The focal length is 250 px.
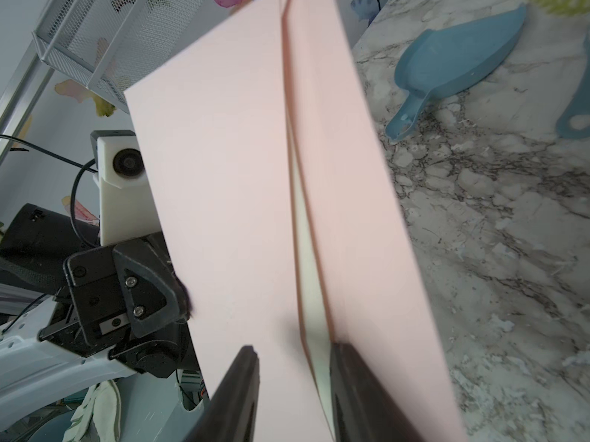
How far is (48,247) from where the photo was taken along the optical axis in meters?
0.198

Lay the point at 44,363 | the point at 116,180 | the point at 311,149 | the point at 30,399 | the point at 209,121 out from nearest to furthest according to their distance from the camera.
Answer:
the point at 311,149 → the point at 209,121 → the point at 116,180 → the point at 44,363 → the point at 30,399

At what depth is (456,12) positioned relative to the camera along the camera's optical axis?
384 mm

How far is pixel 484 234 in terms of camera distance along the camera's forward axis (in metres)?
0.246

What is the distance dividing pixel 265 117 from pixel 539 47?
1.236 feet

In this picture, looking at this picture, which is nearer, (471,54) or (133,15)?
(133,15)

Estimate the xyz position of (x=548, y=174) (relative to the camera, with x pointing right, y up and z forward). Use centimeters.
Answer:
(22.8, 4.0, 23.3)

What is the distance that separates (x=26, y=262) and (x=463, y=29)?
0.546 m

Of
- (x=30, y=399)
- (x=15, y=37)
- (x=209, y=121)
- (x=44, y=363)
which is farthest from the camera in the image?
(x=15, y=37)

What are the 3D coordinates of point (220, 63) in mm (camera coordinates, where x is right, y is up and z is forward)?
(-25, 49, 83)

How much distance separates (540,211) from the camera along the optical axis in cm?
22.6

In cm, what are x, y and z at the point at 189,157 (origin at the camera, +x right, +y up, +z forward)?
(-4.5, 2.5, 10.6)

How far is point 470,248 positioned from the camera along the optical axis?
0.249m

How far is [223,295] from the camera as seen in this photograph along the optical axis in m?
0.116

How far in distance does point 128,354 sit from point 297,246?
33.1 cm

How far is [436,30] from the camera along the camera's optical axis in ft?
1.272

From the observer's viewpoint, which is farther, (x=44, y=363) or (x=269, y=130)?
(x=44, y=363)

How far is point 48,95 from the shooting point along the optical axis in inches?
16.59

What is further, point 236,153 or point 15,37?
point 15,37

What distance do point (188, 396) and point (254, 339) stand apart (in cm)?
41.4

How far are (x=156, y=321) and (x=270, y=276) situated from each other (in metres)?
0.108

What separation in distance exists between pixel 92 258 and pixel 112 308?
0.117 feet

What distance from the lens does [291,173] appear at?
78mm
